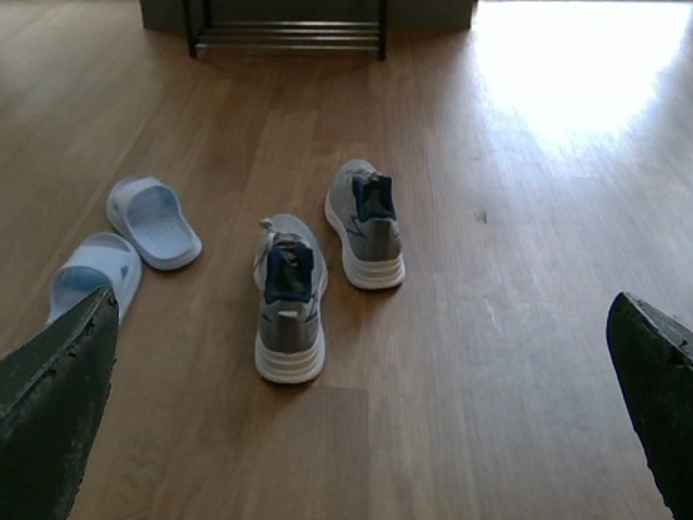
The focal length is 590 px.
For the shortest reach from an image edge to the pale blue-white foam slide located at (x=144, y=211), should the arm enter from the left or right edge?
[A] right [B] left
[B] left
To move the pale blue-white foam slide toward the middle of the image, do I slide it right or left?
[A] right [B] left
[A] right
